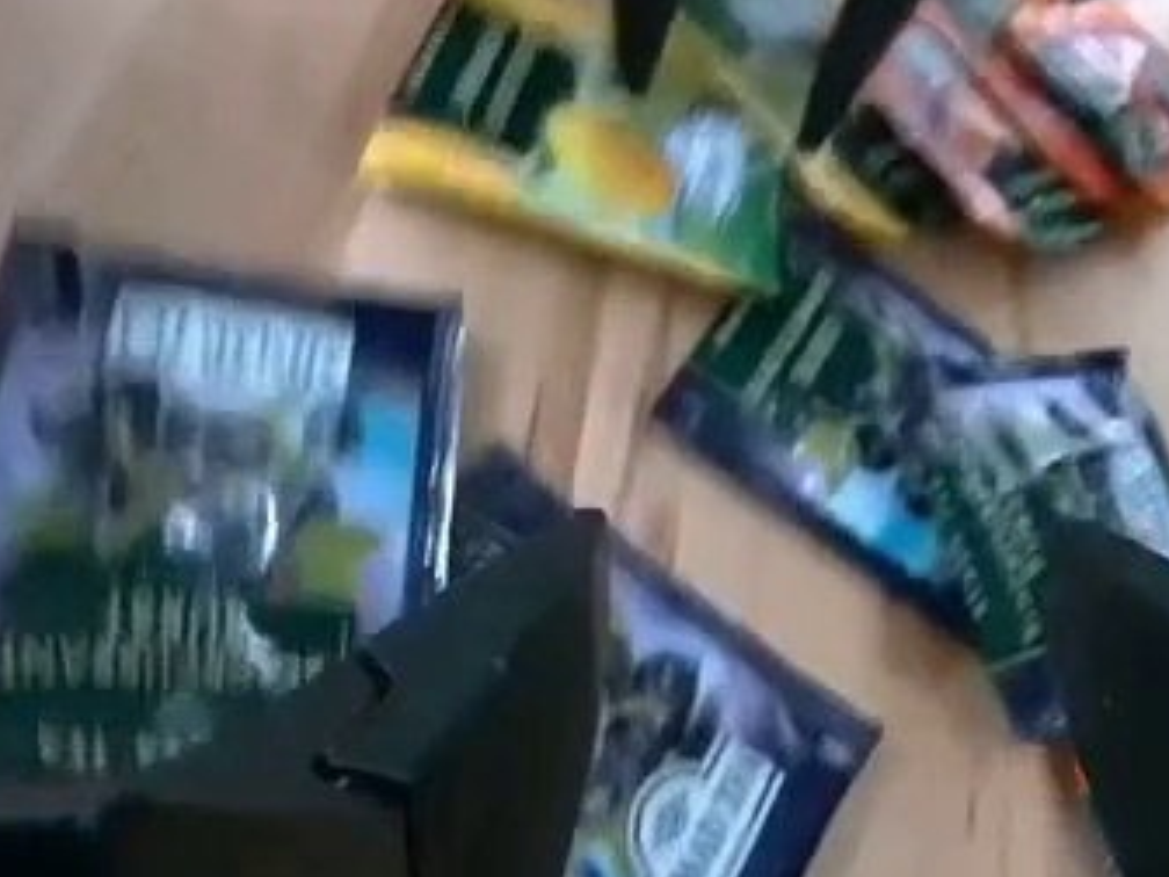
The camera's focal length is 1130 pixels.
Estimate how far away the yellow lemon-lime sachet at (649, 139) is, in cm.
22.0
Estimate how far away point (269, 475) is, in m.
0.156
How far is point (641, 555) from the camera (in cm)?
17.7
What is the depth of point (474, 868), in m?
0.066
